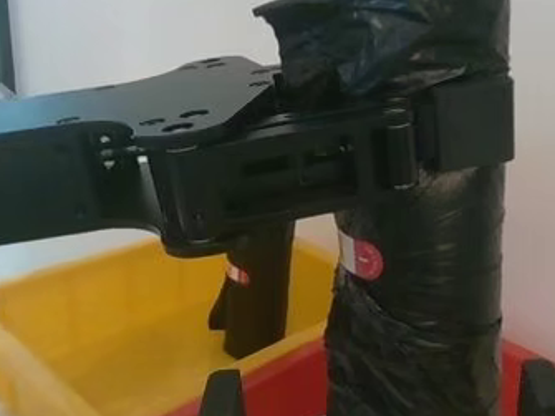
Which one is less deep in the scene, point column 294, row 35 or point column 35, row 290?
Point column 294, row 35
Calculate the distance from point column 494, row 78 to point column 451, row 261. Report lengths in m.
0.042 m
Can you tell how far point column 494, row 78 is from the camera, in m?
0.137 m
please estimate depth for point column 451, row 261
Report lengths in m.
0.147 m
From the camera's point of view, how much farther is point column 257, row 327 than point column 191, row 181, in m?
0.343 m
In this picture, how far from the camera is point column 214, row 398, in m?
0.163 m
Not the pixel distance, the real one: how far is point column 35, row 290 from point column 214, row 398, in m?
0.323 m
